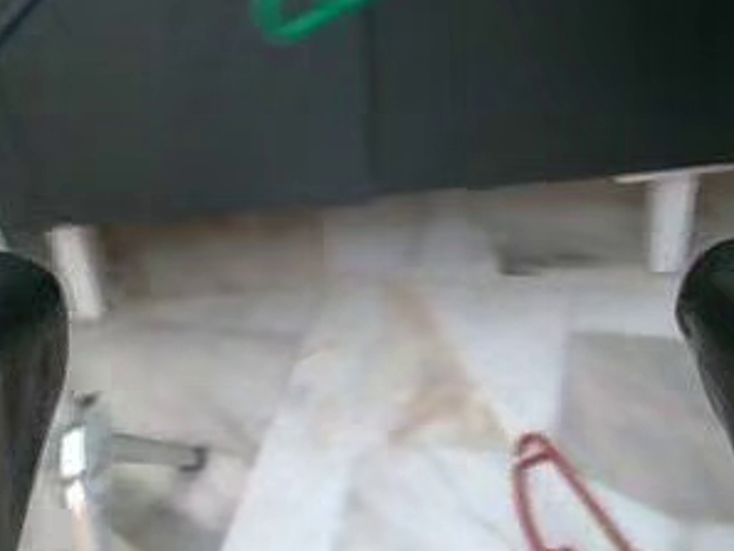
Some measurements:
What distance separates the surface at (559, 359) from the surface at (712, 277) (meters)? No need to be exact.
1.06 m
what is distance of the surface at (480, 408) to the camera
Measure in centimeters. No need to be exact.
109 cm
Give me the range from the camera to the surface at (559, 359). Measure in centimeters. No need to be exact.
114 cm
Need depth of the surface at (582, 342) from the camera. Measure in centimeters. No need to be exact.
115 cm
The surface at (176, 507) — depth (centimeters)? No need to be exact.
102 cm
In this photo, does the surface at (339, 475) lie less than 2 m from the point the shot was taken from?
Yes
